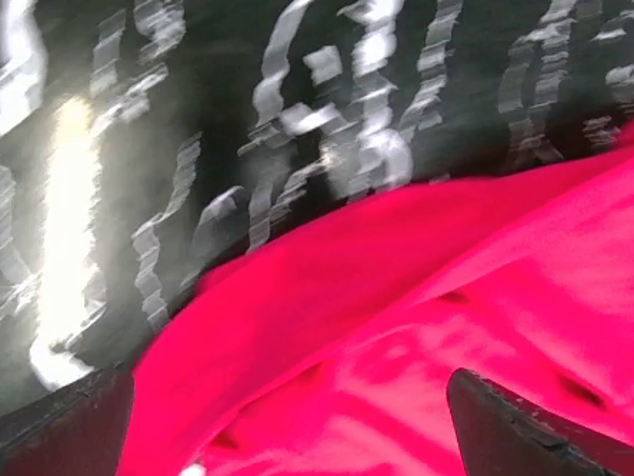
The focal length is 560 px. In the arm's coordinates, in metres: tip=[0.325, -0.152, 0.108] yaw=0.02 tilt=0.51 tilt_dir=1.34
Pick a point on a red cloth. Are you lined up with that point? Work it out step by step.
Red cloth: at (599, 273)
Where the gripper would land: (263, 281)
Gap right in the picture ≈ 0.155 m
Gap up in the picture ≈ -0.003 m
Picture right, in the arm's axes = (cos(yaw), sin(yaw)) = (cos(0.02), sin(0.02)) = (1.000, 0.020)
Picture up, in the arm's axes = (-sin(yaw), cos(yaw)) = (-0.020, 1.000)
Move = gap right × picture right + gap up × picture up = 0.155 × (1.000, 0.020) + (-0.003) × (-0.020, 1.000) = (0.155, 0.000) m
Goal = tip + move = (0.325, -0.152) + (0.155, 0.000) = (0.480, -0.152) m
Length of the move = √(0.155² + 0.000²) = 0.155 m
Lined up (within 0.02 m)? 0.155 ≥ 0.02, so no
